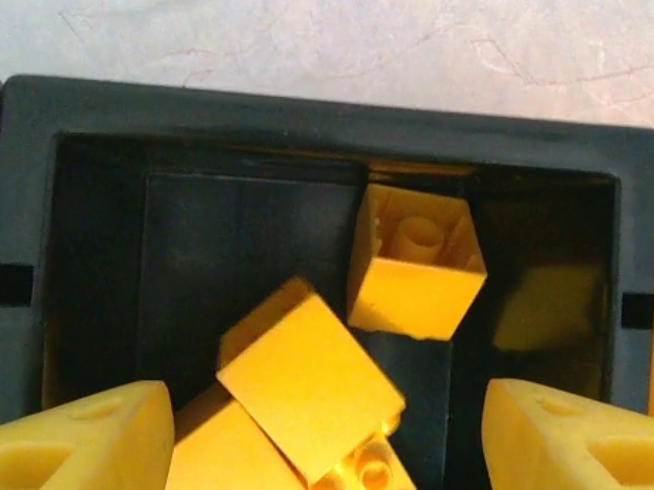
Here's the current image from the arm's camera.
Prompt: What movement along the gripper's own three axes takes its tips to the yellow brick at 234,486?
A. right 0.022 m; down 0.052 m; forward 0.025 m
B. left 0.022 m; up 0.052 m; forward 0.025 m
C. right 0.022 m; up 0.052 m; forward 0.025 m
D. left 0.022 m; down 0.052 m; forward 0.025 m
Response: D

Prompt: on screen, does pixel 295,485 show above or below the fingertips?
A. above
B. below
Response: B

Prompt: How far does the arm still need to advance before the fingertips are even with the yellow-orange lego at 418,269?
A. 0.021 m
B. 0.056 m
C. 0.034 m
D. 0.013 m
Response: B

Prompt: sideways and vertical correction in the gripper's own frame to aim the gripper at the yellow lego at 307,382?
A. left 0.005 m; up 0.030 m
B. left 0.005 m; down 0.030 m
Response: B

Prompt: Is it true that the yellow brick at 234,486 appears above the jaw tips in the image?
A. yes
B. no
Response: B

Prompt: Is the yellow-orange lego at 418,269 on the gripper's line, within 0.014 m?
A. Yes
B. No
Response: B

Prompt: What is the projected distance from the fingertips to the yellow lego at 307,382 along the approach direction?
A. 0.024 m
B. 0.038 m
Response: B

